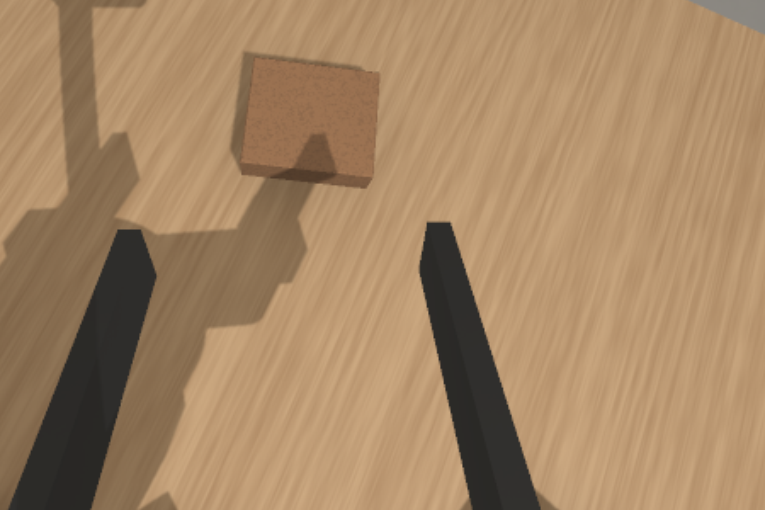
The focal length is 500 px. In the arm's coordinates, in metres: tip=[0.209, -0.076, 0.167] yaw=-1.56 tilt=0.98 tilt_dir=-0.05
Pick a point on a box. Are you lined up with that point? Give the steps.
Box: pixel (310, 123)
Spot straight below the gripper: (278, 283)
Gap right in the picture ≈ 0.015 m
Gap up in the picture ≈ 0.075 m
Picture right, in the arm's axes = (cos(yaw), sin(yaw)) = (cos(-1.56), sin(-1.56)) = (0.011, -1.000)
Picture up, in the arm's axes = (-sin(yaw), cos(yaw)) = (1.000, 0.011)
Move = gap right × picture right + gap up × picture up = 0.015 × (0.011, -1.000) + 0.075 × (1.000, 0.011) = (0.075, -0.014) m
New position = tip + move = (0.209, -0.076) + (0.075, -0.014) = (0.284, -0.090) m
Length of the move = √(0.075² + (-0.014)²) = 0.076 m
Lined up (within 0.02 m)? 0.076 ≥ 0.02, so no
